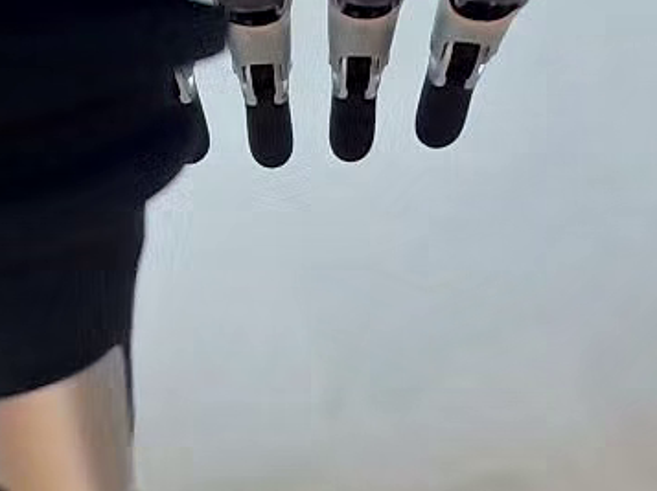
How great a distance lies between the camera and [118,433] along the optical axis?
73 millimetres

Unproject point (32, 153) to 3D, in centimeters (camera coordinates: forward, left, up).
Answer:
(5.0, 2.6, 0.8)

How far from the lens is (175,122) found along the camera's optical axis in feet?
0.201

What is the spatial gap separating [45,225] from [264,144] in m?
0.128

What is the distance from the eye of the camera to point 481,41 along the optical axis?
0.448ft

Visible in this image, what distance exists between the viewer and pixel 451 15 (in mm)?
130

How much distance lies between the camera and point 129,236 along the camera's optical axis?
6.2cm

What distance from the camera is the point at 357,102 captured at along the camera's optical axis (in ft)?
0.563

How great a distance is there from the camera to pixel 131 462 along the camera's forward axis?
3.06 inches

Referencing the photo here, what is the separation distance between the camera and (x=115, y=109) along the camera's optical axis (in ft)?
0.177

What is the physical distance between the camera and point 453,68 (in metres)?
0.152

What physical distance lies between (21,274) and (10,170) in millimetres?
11

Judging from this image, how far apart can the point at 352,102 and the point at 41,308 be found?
12.9 cm

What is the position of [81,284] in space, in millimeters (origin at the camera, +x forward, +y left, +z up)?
(59, 26, -4)

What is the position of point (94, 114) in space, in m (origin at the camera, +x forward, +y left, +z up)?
(0.053, 0.022, 0.012)
